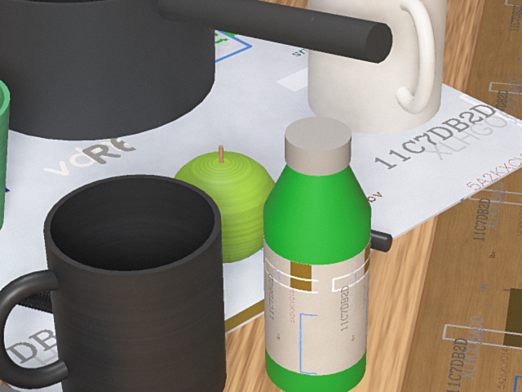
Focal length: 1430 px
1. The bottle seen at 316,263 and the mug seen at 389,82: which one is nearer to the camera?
The bottle is nearer the lens.
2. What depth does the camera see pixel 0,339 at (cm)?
About 64.5cm.
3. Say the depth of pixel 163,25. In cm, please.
Its depth is about 87.3cm.
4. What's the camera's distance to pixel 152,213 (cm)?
Estimated at 69.8cm.
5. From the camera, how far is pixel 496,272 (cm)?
Pixel 496,272 sits about 233.4cm away.
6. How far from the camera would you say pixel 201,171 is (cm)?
It's roughly 76.0cm from the lens.
